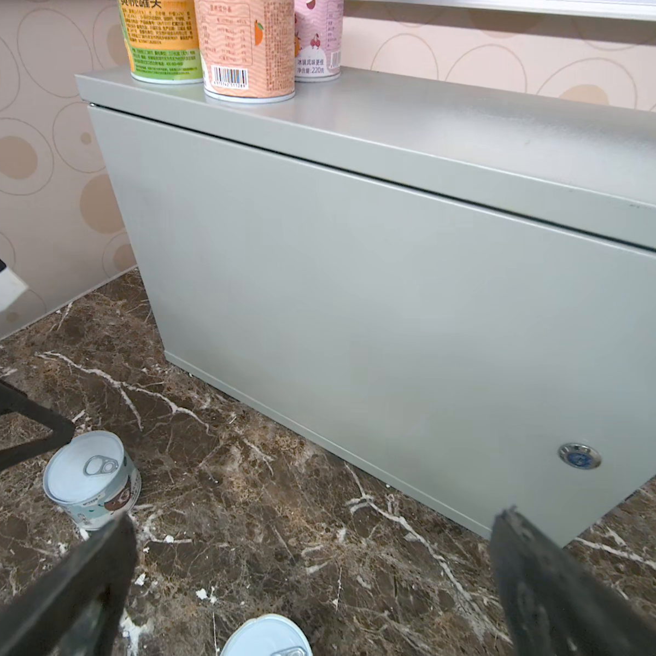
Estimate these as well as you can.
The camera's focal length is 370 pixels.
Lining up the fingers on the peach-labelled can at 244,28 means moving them 45 millimeters to the left and 143 millimeters up.
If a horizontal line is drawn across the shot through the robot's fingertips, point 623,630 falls below it.
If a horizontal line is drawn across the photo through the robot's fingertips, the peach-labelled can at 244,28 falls above it.
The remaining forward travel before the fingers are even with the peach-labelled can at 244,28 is 248 millimeters.
